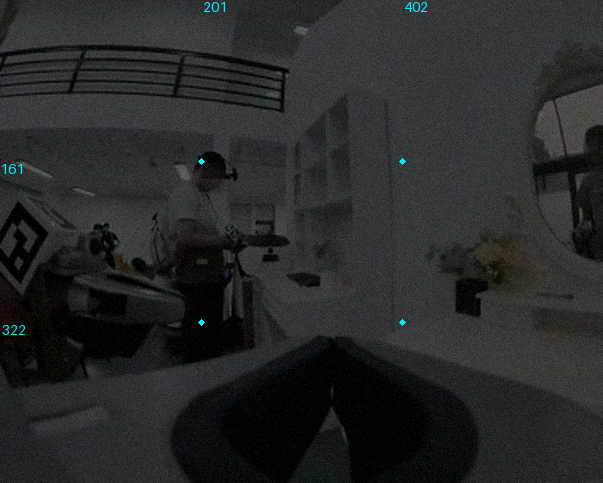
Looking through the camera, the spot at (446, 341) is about 0.63 m away.
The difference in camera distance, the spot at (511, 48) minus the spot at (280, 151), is -3.12 m.
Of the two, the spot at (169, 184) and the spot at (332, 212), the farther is the spot at (169, 184).
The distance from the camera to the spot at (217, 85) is 3.20 m.
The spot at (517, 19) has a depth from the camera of 0.52 m.
